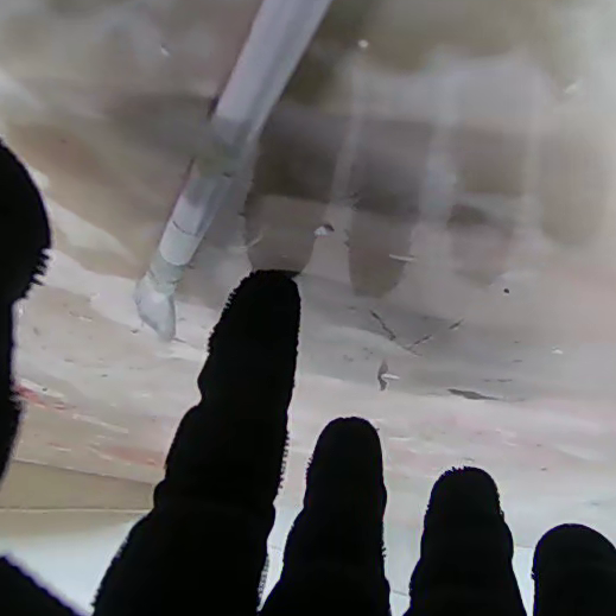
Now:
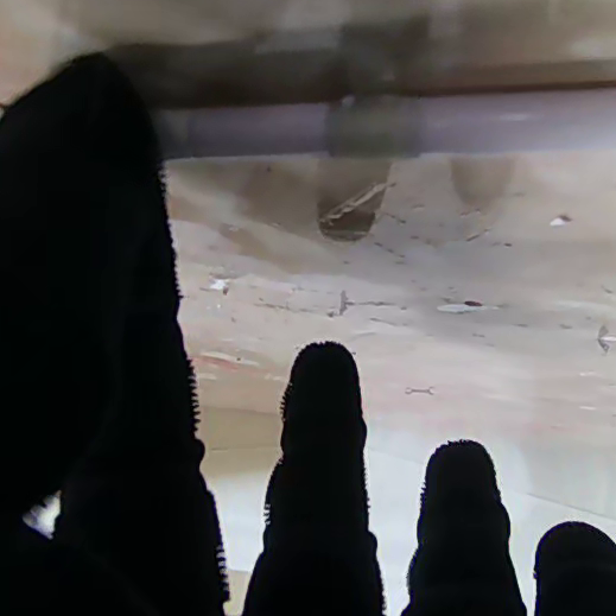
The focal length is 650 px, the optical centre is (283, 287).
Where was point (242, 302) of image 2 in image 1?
[45, 307]
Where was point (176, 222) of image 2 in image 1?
out of view
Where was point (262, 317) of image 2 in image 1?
[67, 330]
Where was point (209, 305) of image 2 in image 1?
hidden
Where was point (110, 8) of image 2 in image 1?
out of view
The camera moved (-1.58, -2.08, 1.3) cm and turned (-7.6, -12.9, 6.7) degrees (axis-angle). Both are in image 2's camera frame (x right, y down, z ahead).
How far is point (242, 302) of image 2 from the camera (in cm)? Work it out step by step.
Same point in image 1: (45, 307)
Lens distortion: small
Without the rotation = (45, 307) rotated by (7.6, 12.9, -6.7) degrees = (199, 240)
Disparity in y = 240 - 302 = -62 px
Pixels from centre = 240 - 287 = -47 px
Depth = (focal length · move down - pixels from centre · move ahead) / disparity = (650 · (-2.08) - (-47) · 1.3) / (-62) = (-1352 - (-61.1)) / (-62) = -1290.9 / (-62) = 20.8 cm
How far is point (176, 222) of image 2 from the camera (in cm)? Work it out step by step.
Same point in image 1: out of view, so can't triangulate
Depth by eye ≈ 14.4 cm
